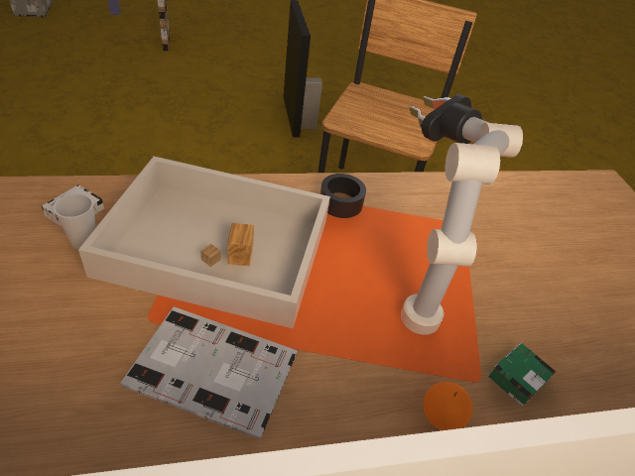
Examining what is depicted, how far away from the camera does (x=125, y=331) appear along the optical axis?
33.90 inches

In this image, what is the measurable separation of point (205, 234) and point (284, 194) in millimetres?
186

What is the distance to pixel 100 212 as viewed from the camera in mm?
1058

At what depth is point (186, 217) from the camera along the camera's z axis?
42.21 inches

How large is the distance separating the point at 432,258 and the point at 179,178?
0.599m

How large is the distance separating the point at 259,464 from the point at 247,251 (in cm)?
63.7

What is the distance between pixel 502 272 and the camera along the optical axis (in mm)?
1071

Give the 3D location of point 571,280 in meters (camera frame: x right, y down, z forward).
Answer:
(0.550, 0.092, 1.078)

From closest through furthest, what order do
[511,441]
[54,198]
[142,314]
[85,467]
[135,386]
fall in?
[511,441] < [85,467] < [135,386] < [142,314] < [54,198]

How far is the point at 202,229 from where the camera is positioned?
1.052 metres

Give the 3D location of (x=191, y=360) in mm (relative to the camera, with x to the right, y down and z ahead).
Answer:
(-209, 204, 826)

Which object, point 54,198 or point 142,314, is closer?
point 142,314

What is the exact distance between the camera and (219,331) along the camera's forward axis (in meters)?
0.872

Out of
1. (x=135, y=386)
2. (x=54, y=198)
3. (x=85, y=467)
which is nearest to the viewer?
(x=85, y=467)

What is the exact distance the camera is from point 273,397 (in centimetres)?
79.6

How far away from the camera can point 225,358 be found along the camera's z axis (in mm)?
836

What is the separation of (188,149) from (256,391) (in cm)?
187.4

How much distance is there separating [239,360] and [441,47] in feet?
5.234

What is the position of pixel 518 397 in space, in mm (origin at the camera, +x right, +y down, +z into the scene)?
(341, 270, 843)

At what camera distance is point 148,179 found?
3.490ft

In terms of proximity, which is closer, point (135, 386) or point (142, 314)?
point (135, 386)

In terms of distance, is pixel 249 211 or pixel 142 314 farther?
pixel 249 211

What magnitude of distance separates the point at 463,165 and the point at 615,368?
530 mm
